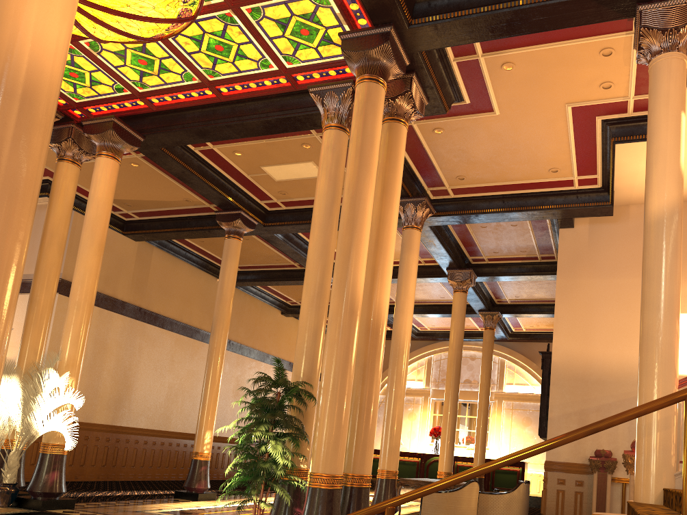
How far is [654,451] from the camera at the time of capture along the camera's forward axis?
4949 mm

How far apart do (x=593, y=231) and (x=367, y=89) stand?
6.43 metres

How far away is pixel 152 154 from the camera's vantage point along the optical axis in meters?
11.0

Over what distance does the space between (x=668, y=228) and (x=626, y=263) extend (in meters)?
5.88

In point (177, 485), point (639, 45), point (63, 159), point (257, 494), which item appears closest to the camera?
point (257, 494)

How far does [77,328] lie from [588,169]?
27.8 ft

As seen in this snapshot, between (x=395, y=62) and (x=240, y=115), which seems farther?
(x=240, y=115)

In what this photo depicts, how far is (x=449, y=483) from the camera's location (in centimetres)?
357

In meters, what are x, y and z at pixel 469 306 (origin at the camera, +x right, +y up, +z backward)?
(4.05, -1.55, -18.85)

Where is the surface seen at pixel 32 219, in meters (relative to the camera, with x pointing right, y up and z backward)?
(-1.47, 0.17, -3.04)

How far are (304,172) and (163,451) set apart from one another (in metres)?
8.94

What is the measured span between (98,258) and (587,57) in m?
7.37

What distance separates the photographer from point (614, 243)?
11.2m

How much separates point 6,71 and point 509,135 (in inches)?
304

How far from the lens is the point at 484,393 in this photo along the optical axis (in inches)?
689

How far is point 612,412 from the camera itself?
33.4ft

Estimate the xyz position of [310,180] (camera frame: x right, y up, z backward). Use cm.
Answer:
(-62, 143, -1184)

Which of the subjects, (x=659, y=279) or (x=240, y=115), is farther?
(x=240, y=115)

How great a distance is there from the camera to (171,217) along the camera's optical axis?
47.6ft

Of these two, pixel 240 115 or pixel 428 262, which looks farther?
pixel 428 262

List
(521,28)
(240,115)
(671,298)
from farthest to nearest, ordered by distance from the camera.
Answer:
(240,115) > (521,28) > (671,298)

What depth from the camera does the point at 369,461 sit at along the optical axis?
662 centimetres

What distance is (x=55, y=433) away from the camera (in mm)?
8584
